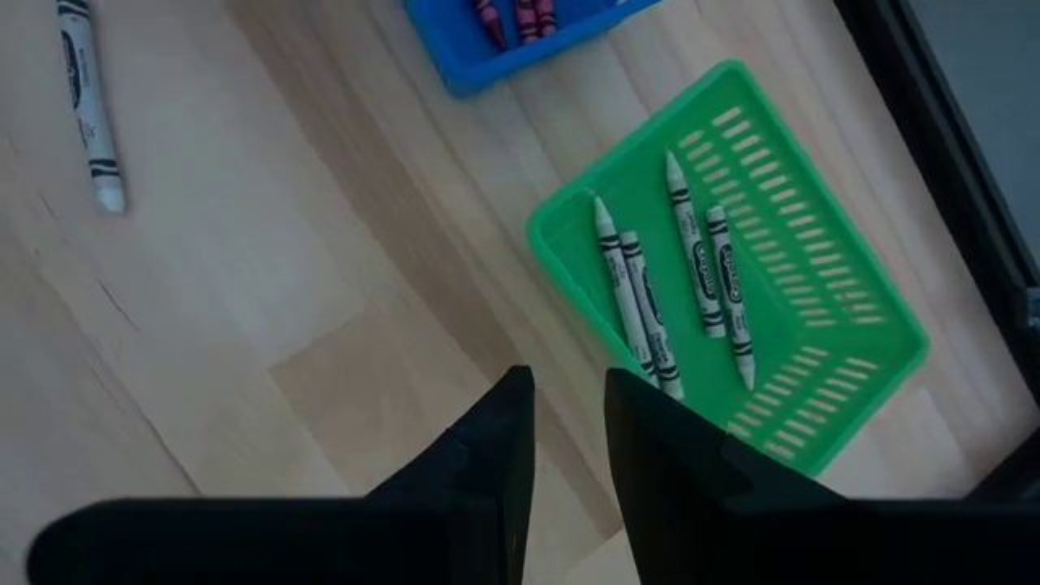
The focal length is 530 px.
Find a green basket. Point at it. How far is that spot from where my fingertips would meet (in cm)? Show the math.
Where the fingertips would meet: at (574, 386), depth ≈ 10.9 cm
Green basket: at (813, 277), depth ≈ 24.4 cm
Forward = object depth − fingertip depth = 24.4 − 10.9 = 13.5 cm
Right of the fingertips ≈ 12.4 cm
Down from the fingertips ≈ -2.7 cm
Distance = √(forward² + right² + down²) = √(13.5² + 12.4² + (-2.7)²) = 18.5 cm
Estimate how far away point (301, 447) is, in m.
0.22
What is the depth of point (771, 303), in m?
0.27
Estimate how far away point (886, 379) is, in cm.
22.2
